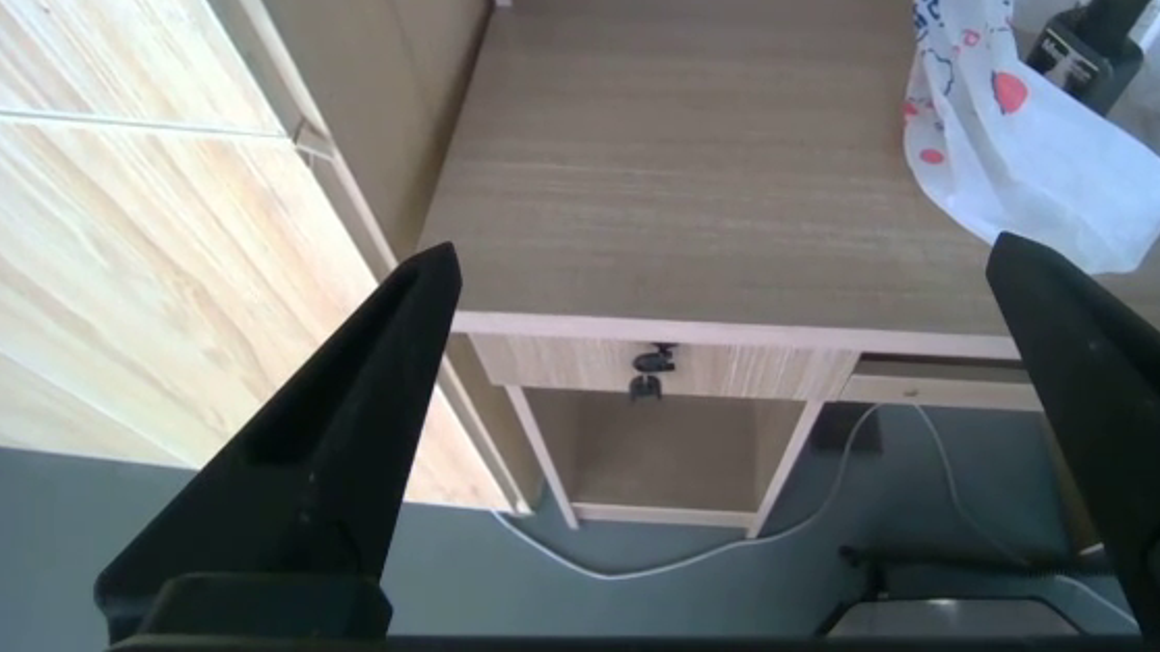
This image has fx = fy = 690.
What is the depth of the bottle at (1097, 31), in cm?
44.3
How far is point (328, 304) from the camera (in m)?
0.528
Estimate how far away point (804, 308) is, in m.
0.447
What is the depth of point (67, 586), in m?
1.037
